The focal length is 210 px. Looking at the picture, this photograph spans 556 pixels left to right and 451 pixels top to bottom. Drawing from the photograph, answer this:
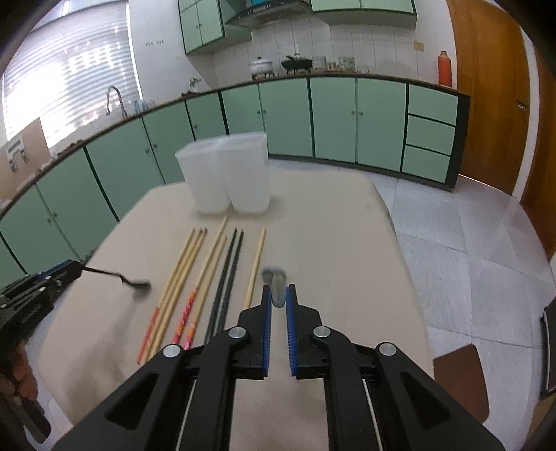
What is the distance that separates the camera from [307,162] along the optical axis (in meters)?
1.784

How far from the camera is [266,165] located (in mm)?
322

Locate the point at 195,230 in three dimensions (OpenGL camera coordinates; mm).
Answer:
(-142, 9, -347)

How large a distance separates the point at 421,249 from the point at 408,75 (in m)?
1.578

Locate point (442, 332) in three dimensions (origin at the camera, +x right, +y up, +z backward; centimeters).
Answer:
(62.3, -36.5, -56.8)

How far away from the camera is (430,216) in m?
1.060

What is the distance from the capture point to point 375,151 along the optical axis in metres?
1.404

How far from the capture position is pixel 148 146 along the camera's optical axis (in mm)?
1288

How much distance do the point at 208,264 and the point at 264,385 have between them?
0.178 metres

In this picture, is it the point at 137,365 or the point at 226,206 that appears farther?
the point at 226,206

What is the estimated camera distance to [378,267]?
0.788ft

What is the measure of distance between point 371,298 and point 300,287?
0.082 meters

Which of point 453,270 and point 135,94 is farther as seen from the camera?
point 135,94

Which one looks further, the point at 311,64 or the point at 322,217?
the point at 311,64

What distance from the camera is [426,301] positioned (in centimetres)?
68.3

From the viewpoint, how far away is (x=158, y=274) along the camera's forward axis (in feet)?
0.906

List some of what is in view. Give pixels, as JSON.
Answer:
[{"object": "grey metal spoon", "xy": [276, 282]}, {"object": "brown chair seat", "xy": [458, 374]}]

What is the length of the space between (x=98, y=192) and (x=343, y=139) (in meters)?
1.860
